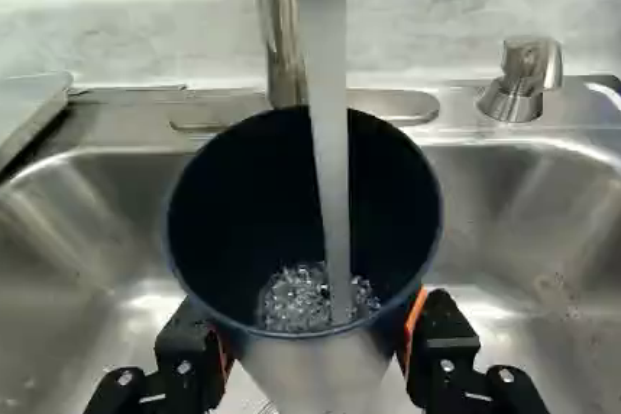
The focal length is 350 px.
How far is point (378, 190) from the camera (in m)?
0.13
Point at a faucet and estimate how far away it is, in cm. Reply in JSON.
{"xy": [533, 61], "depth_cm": 27.0}
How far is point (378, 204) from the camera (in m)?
0.13
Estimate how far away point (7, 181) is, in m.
0.30
